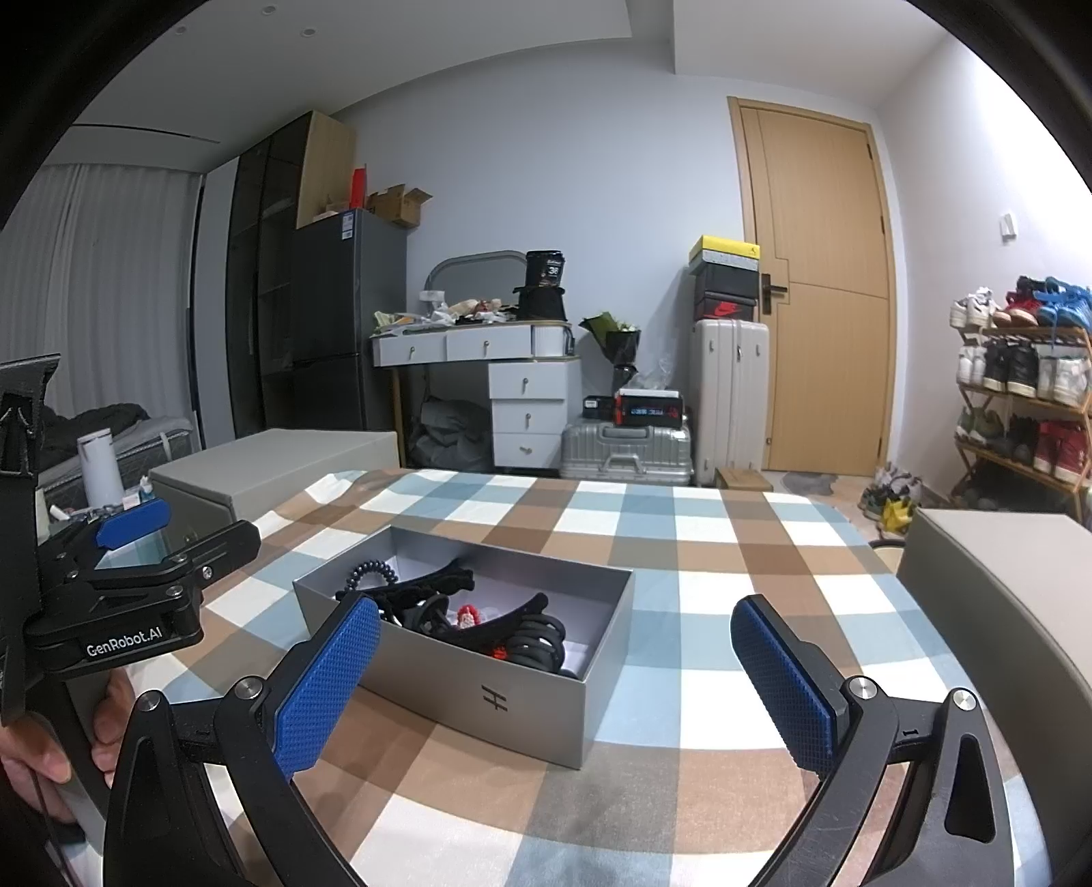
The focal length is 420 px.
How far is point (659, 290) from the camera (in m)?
1.915
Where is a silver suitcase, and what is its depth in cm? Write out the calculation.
Position in the image: (597, 451)
Edge pixels: (562, 449), (691, 456)
Span in pixels = sqrt((691 - 562)^2 + (456 - 449)^2) = 129 px
Real span ≈ 46.3 cm
Distance = focal length * real span / span in pixels = 420 * 46.3 / 129 = 150.7 cm
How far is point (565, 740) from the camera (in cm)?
16.0
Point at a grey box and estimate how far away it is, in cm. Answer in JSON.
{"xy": [532, 712], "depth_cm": 16.1}
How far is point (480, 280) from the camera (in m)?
2.018
